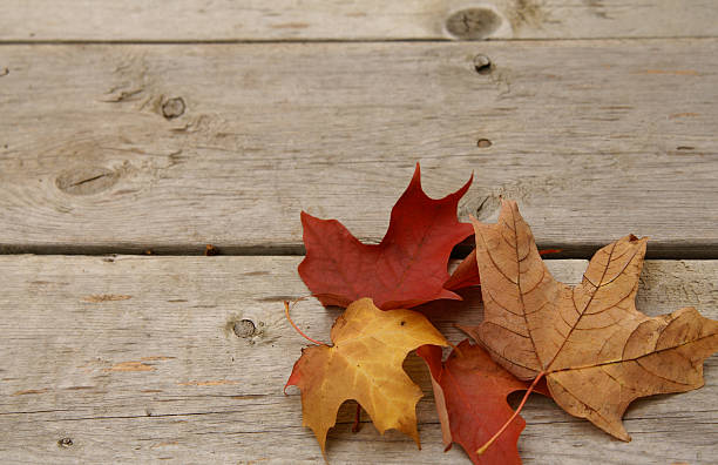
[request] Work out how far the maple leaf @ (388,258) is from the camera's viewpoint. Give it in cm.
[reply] 36.3 centimetres
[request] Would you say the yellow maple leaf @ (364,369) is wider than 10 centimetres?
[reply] no
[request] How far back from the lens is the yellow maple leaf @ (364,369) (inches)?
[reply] 12.9 inches
